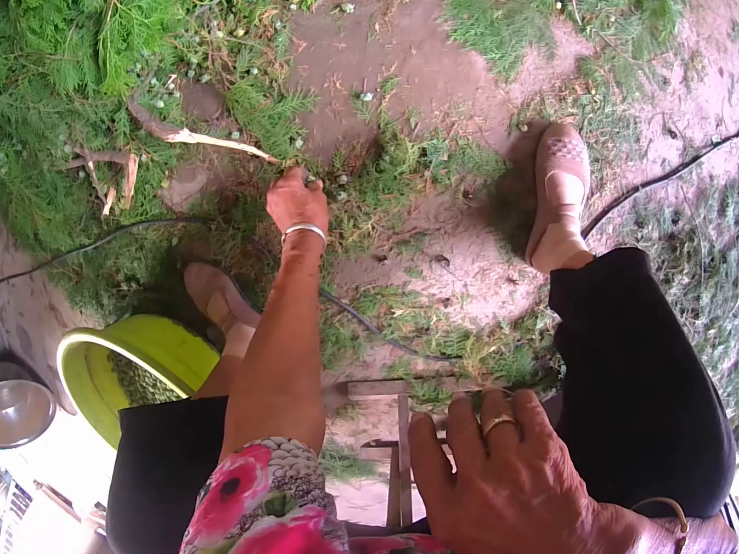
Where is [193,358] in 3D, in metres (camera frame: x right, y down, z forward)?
(-0.306, 0.143, 0.522)

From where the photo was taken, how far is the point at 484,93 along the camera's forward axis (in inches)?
16.08

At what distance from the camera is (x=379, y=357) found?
1.996ft

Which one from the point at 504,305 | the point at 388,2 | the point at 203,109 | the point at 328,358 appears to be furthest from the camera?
the point at 328,358

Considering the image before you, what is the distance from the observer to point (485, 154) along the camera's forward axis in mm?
446

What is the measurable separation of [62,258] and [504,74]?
2.999 ft

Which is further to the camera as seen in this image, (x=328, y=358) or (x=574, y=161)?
(x=328, y=358)

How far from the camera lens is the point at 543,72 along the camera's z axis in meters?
0.383

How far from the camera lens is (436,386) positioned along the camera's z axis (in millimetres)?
602

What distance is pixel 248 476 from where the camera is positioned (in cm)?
17.9

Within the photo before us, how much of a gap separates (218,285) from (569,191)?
1.847 ft

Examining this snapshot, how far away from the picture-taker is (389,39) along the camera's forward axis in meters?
0.384

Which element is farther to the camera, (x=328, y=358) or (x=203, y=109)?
(x=328, y=358)

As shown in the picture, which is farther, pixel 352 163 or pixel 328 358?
pixel 328 358

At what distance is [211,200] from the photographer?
0.511 m

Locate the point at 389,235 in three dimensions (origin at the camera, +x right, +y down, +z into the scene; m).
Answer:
(0.030, -0.063, 0.509)

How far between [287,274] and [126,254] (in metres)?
0.439

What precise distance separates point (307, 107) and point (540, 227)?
374 millimetres

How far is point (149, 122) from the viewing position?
351mm

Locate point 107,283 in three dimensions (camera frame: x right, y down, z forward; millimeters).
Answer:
(-572, 14, 575)

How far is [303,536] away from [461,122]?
0.492 metres

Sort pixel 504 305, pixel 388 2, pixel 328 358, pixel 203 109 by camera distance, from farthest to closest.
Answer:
1. pixel 328 358
2. pixel 504 305
3. pixel 203 109
4. pixel 388 2

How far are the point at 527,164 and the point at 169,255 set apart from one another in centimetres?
63.4
